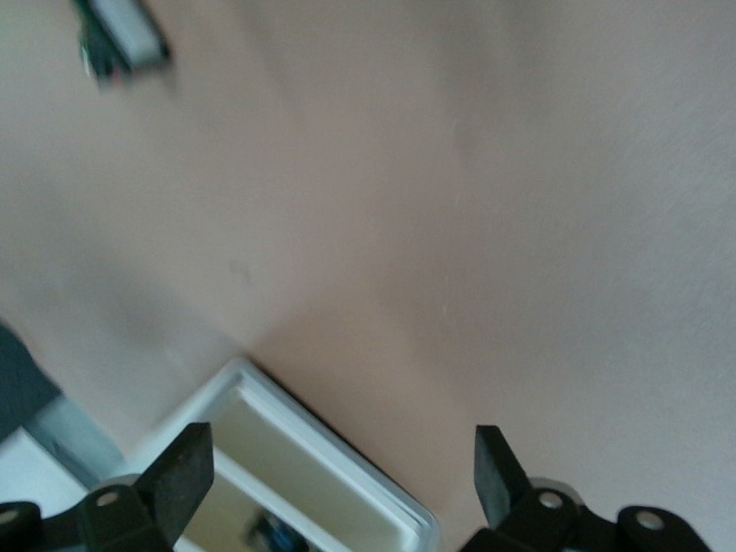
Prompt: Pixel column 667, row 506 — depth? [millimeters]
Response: Close to 338 mm.

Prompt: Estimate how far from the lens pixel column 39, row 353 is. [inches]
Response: Approximately 25.4 in.

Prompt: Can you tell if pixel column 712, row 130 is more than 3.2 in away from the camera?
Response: Yes.

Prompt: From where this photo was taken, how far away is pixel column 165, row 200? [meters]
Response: Estimated at 0.356 m.

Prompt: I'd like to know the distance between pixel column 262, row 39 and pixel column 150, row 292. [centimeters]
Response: The distance is about 29.0 cm.

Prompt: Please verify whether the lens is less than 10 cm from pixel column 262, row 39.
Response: No.

